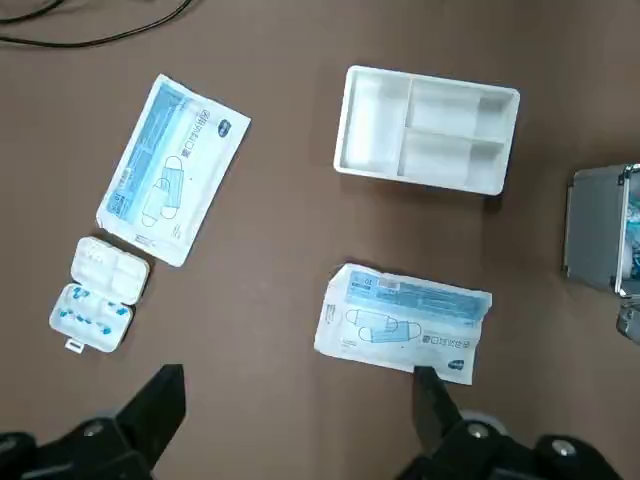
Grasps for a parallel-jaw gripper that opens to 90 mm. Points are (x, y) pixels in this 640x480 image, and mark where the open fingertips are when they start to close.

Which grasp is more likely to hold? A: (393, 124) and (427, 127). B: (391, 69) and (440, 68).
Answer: A

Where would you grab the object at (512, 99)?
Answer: [[385, 126], [434, 130]]

